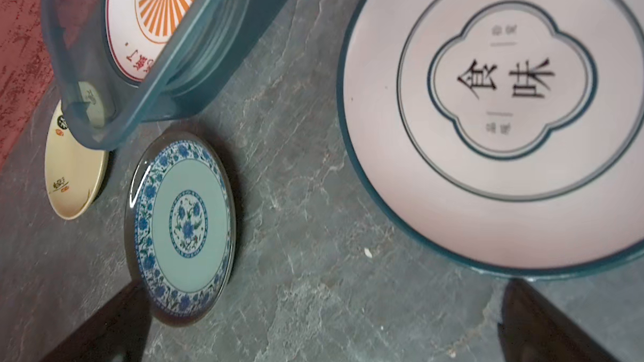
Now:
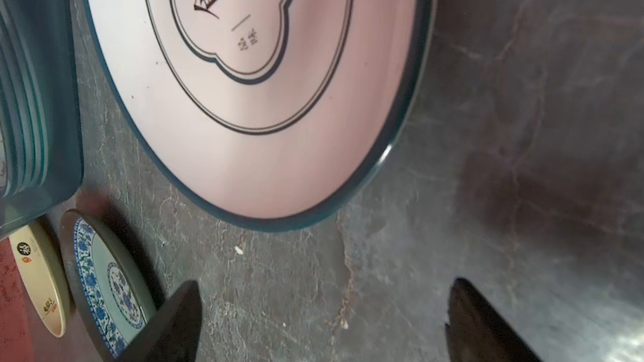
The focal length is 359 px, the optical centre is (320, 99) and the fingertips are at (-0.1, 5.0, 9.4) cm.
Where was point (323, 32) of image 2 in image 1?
[574, 160]
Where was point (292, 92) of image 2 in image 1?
[519, 182]
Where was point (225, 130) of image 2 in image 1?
[430, 169]
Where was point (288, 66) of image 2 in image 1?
[526, 165]
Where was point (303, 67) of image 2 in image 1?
[541, 173]
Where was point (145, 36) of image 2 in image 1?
[387, 65]
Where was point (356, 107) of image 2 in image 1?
[586, 227]
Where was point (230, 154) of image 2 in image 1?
[426, 188]
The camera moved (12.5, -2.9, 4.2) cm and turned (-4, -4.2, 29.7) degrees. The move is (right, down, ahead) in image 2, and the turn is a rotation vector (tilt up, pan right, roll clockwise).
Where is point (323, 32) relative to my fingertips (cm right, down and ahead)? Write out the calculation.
In image 1: (574, 160)
Lens distortion: small
With the camera's turn undone = (574, 160) rotated by (4, 4.2, -29.7) degrees = (606, -10)
Parallax in x = 606 - 323 = 283 px
Pixels from centre = 606 - 320 = 286 px
Depth = (focal length · move right - pixels from centre · move ahead) / parallax = (359 · 12.5 - 286 · 4.2) / 283 = (4487.5 - 1201.2) / 283 = 3286.3 / 283 = 11.6 cm
Right of the camera ≈ 0.1 cm
Down from the camera ≈ -2.0 cm
Offset = (right, down, depth) - fingertips = (0.1, -2.0, 11.6) - (-0.1, 5.0, 9.4) = (0.2, -7.0, 2.2) cm
Would closing now pinch that exact spot? no
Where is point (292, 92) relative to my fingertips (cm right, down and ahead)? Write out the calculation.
In image 1: (519, 182)
Lens distortion: small
With the camera's turn undone = (519, 182) rotated by (4, 4.2, -29.7) degrees = (563, 40)
Parallax in x = 563 - 292 = 271 px
Pixels from centre = 563 - 320 = 243 px
Depth = (focal length · move right - pixels from centre · move ahead) / parallax = (359 · 12.5 - 243 · 4.2) / 271 = (4487.5 - 1020.6) / 271 = 3466.9 / 271 = 12.8 cm
Right of the camera = (x - centre x) · depth / focal length = (292 - 320) · 12.8 / 359 = -1.0 cm
Down from the camera = (y - centre y) · depth / focal length = (92 - 99) · 12.8 / 359 = -0.2 cm
Offset = (right, down, depth) - fingertips = (-1.0, -0.2, 12.8) - (-0.1, 5.0, 9.4) = (-0.9, -5.2, 3.4) cm
Would closing now pinch that exact spot? no
